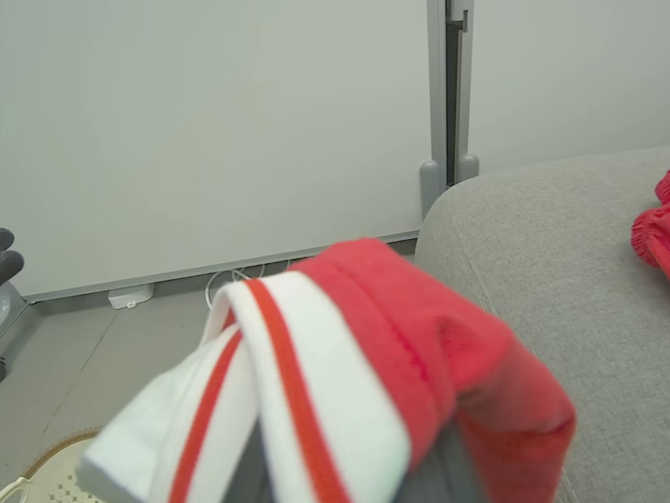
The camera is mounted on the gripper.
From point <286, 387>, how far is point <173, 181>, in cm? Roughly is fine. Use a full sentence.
As the crow flies, point <286, 387> to point <173, 181> is 78 centimetres.
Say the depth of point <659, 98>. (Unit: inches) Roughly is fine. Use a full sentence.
From the lens, point <659, 98> is about 27 inches away.
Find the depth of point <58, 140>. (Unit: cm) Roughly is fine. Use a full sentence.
Measured from the camera, point <58, 140> is 71 centimetres away.
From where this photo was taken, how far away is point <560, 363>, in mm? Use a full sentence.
In this image, the depth of point <560, 363> is roughly 258 millimetres.
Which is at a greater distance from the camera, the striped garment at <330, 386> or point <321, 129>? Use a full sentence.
Depth comparison of the striped garment at <330, 386> and point <321, 129>: the farther is point <321, 129>.
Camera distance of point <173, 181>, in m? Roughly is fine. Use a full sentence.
The z-distance from the camera to point <173, 181> is 0.77 metres.
